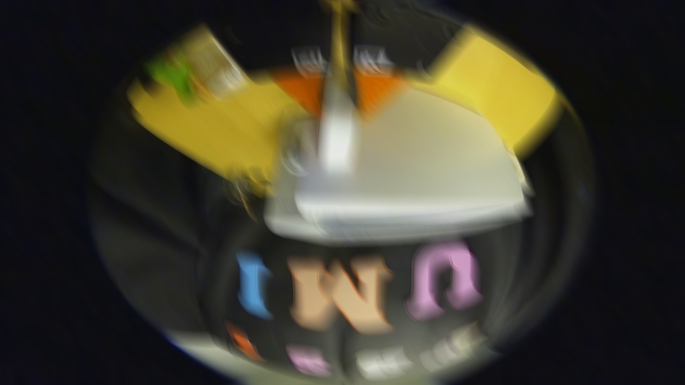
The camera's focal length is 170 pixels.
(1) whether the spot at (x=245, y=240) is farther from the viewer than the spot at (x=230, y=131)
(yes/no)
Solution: Yes
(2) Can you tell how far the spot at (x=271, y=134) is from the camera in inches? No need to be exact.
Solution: 15 in, roughly.
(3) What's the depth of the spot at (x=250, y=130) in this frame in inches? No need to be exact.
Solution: Its depth is about 14 in.
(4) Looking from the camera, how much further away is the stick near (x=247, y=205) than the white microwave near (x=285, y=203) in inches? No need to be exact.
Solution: The stick near (x=247, y=205) sits 14 in further back.
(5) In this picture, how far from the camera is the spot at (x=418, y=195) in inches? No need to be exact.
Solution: 5 in from the camera.
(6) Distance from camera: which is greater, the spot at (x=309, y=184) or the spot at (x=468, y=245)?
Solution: The farther one is the spot at (x=468, y=245).
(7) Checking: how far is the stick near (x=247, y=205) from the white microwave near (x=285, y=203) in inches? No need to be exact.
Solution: approx 18 in
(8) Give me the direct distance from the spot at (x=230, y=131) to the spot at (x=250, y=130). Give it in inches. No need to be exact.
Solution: Around 2 in, point to point.
